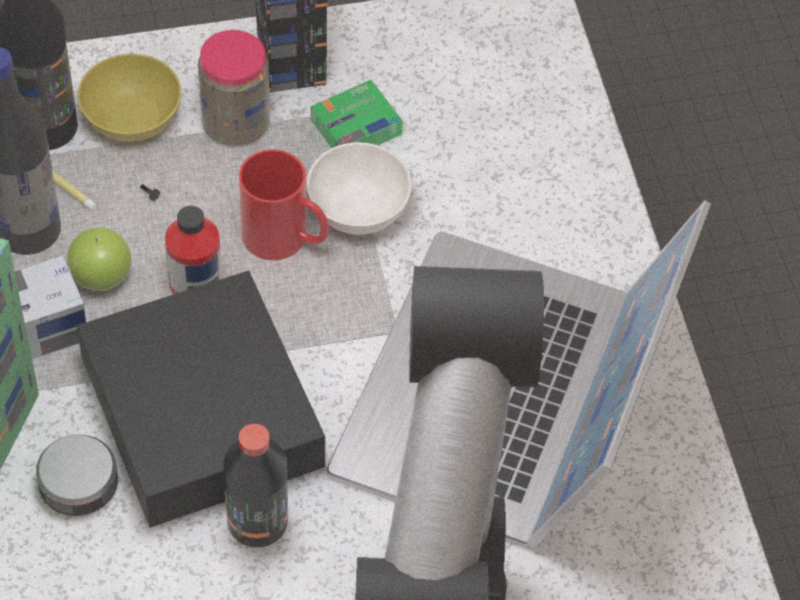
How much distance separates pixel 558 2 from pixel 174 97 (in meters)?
0.509

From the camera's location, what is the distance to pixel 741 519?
2314 millimetres

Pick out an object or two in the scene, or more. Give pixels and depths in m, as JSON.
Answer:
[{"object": "pen", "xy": [73, 191], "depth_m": 2.515}, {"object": "box", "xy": [196, 392], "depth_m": 2.300}]

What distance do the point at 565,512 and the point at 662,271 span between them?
0.295m

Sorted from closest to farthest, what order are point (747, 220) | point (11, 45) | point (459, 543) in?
point (459, 543), point (11, 45), point (747, 220)

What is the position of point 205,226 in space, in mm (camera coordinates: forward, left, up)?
(2370, 214, 81)

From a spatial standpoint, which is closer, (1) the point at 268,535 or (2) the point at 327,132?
(1) the point at 268,535

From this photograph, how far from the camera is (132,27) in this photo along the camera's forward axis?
3.477m

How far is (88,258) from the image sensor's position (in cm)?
239.9

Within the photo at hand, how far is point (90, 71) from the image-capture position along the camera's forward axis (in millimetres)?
2568

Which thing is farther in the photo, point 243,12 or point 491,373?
point 243,12

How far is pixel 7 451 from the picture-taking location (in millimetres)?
2319

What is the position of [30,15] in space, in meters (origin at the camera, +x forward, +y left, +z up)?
(2.386, 0.409, 0.315)

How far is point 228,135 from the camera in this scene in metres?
2.549

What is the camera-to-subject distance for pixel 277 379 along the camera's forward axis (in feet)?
7.586

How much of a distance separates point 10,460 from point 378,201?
530 millimetres

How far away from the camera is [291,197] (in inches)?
94.22

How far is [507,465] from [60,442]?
0.479 metres
